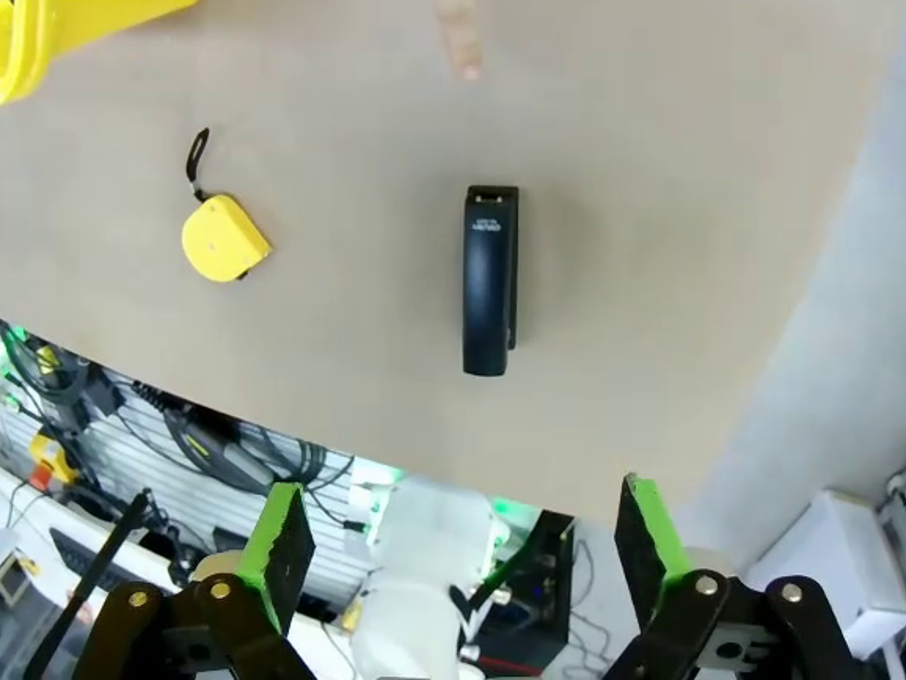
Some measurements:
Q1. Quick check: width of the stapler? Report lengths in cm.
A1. Around 3.3 centimetres.

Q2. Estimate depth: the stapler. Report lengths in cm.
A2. Around 34.2 centimetres.

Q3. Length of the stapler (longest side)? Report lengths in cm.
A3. Around 11.9 centimetres.

